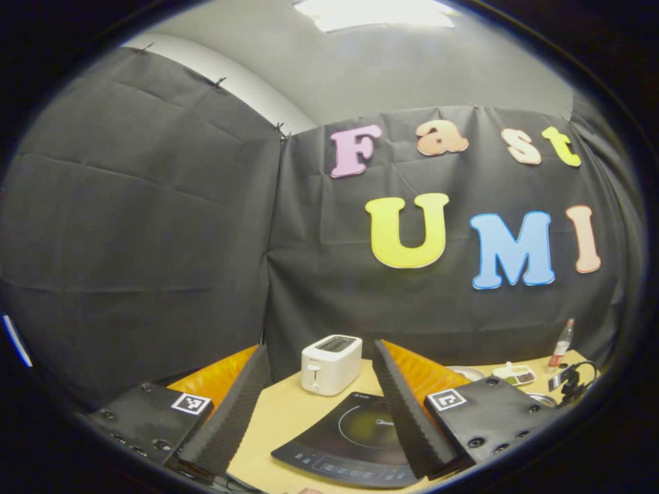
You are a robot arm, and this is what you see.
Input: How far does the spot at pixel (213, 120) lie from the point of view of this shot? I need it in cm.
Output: About 79.0 centimeters.
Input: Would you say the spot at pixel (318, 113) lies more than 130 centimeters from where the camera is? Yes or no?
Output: Yes
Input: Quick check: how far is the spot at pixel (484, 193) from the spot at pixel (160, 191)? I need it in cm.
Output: I'd say 125.2 centimeters.
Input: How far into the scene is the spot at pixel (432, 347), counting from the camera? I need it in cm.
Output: Looks like 70.5 centimeters.
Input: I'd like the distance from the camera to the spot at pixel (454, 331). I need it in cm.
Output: Estimated at 67.9 centimeters.
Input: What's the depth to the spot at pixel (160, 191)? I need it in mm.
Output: Looks like 588 millimeters.
